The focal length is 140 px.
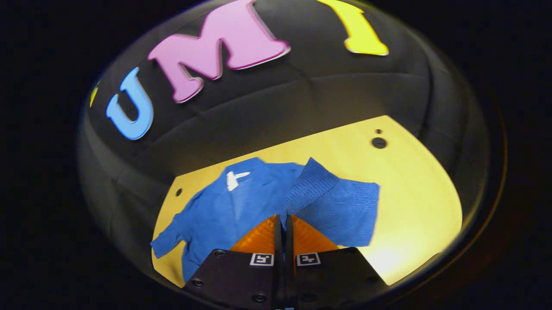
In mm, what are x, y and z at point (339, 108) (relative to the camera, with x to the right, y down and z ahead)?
(201, -185, 385)

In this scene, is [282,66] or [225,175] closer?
[282,66]

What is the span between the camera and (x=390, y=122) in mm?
358

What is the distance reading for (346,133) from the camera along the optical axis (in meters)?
0.41

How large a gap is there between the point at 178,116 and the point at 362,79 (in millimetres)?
599

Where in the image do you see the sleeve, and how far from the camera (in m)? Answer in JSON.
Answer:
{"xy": [332, 203], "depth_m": 0.221}

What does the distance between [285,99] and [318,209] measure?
0.33m

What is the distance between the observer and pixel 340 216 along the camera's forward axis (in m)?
0.19

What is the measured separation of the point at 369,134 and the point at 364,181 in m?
0.21

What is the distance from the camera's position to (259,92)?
33.4cm

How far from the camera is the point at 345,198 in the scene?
0.694 feet

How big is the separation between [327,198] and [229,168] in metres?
0.36

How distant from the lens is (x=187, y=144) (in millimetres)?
457

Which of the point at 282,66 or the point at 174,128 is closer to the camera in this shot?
the point at 282,66

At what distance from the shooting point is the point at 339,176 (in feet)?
0.99

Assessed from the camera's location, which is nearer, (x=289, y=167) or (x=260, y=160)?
(x=289, y=167)

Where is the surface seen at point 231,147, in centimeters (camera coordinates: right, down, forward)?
(-17.2, -4.6, 49.9)

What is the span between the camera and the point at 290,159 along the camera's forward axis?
421 mm
